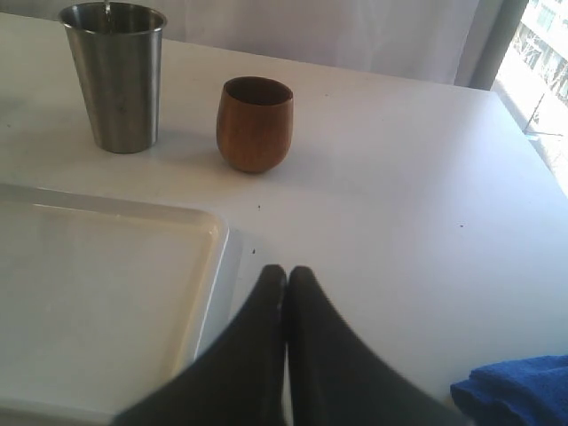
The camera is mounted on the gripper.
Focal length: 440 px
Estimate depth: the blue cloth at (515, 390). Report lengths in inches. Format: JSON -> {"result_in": 9.5}
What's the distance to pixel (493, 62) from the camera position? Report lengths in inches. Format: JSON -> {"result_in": 30.0}
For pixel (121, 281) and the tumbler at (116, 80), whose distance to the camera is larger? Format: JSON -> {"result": "tumbler at (116, 80)"}
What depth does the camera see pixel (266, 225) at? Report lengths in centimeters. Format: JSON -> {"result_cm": 37.9}
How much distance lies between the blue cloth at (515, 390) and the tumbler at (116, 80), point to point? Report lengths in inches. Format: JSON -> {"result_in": 14.6}
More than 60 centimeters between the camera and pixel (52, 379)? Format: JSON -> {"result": false}
